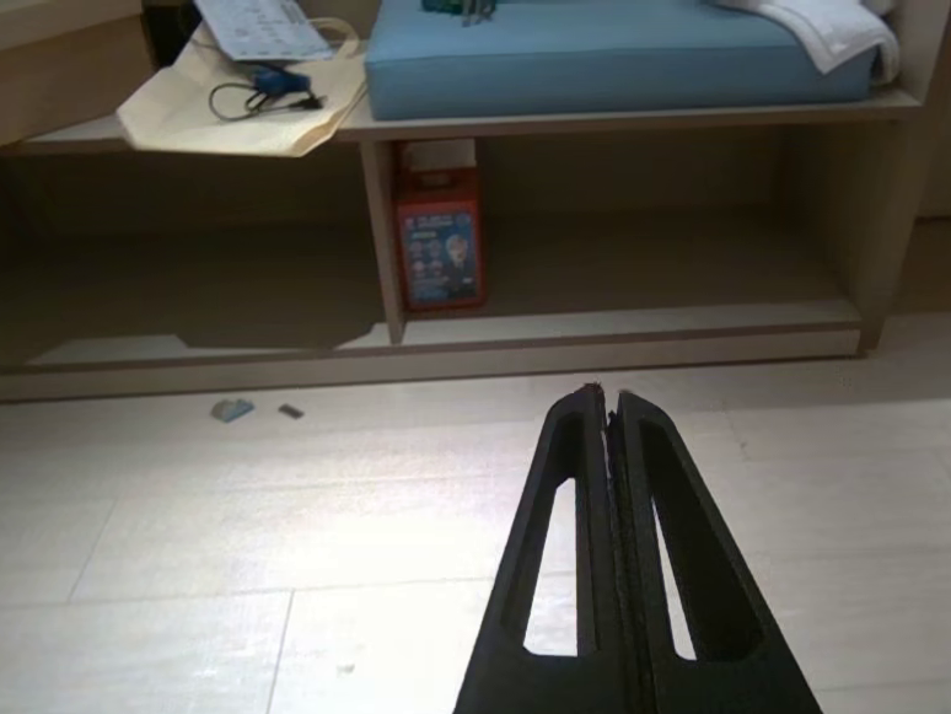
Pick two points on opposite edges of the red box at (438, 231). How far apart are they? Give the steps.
Physical size: about 22.5 cm
Edge pixels: (435, 171), (444, 309)
Apparent size = sqrt((444 - 435)^2 + (309 - 171)^2) = 138 px
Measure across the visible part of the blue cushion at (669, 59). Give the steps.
Physical size: about 69.0 cm
Edge pixels: (367, 59), (872, 59)
Apparent size = 872 - 367 = 505 px
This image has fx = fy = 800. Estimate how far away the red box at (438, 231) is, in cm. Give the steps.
Distance = focal length * physical size / apparent size = 800 * 22.5 / 138 = 130.4 cm
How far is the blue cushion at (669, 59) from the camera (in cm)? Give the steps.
Distance = focal length * physical size / apparent size = 800 * 69.0 / 505 = 109.3 cm
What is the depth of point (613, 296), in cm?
140.7
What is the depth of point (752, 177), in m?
1.65
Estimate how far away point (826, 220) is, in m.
1.46
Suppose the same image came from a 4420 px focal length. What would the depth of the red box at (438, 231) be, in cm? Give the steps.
Distance = focal length * physical size / apparent size = 4420 * 22.5 / 138 = 720.7 cm
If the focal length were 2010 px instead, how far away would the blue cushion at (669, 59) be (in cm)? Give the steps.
Distance = focal length * physical size / apparent size = 2010 * 69.0 / 505 = 274.6 cm
